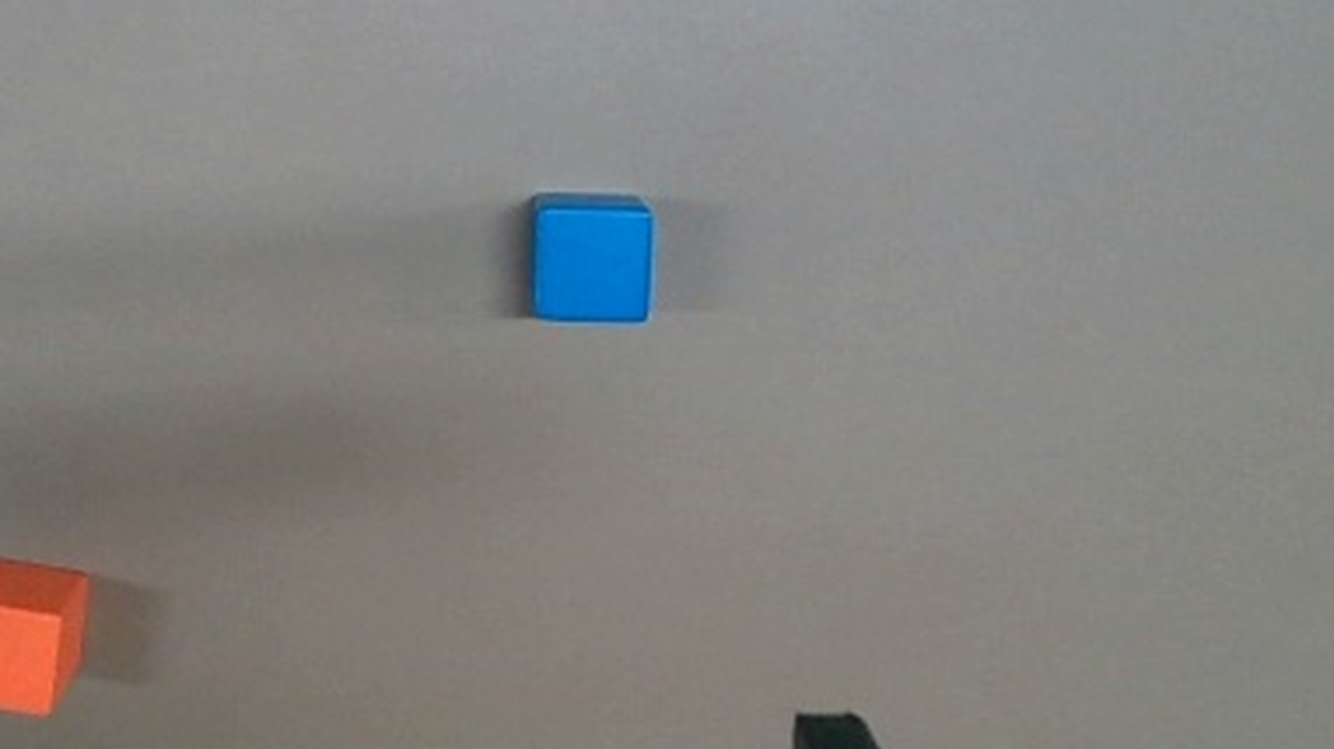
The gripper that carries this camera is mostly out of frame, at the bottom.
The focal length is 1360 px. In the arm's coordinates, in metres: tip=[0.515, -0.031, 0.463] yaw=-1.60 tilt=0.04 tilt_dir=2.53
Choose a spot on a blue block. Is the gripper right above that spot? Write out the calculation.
Blue block: at (589, 239)
Spot straight below the gripper: (476, 221)
Offset right in the image ≈ 0.049 m
Offset up in the image ≈ -0.002 m
Image right, in the arm's axes = (cos(yaw), sin(yaw)) = (cos(-1.60), sin(-1.60)) = (-0.029, -1.000)
Image up, in the arm's axes = (-sin(yaw), cos(yaw)) = (1.000, -0.029)
Move = offset right × image right + offset up × image up = 0.049 × (-0.029, -1.000) + (-0.002) × (1.000, -0.029) = (-0.003, -0.049) m
Goal = tip + move = (0.515, -0.031) + (-0.003, -0.049) = (0.512, -0.080) m
Length of the move = √((-0.003)² + (-0.049)²) = 0.049 m
Lined up (within 0.02 m)? 0.049 ≥ 0.02, so no
